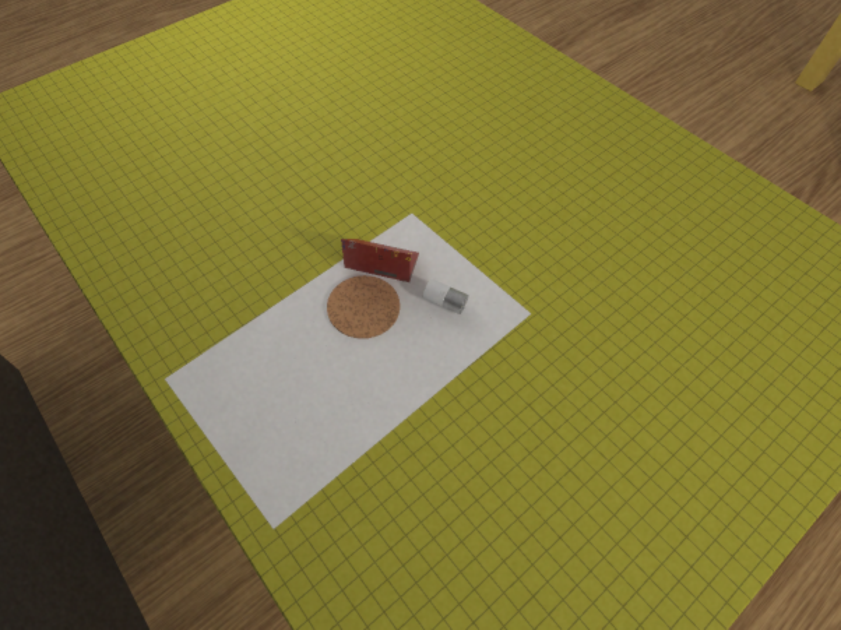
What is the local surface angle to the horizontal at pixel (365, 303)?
0 degrees
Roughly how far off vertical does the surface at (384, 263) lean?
0 degrees
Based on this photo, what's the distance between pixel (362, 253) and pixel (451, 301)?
12.4 cm
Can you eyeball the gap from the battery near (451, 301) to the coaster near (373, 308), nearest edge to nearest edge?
2.9 cm
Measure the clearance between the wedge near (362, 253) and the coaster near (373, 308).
0.6 cm
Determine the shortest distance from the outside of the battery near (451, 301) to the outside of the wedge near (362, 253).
2.7 cm
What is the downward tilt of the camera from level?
58 degrees
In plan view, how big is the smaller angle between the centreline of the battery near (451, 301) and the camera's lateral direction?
27 degrees
